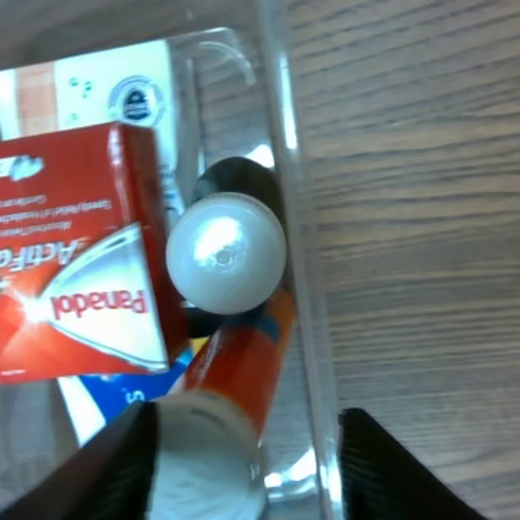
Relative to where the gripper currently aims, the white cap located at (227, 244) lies 0.4 cm to the left and 2.6 cm up.
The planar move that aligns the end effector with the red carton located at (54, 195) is 6.5 cm to the left and 2.3 cm up.
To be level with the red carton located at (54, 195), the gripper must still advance 8.0 cm.
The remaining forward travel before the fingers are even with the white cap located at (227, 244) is 3.2 cm.
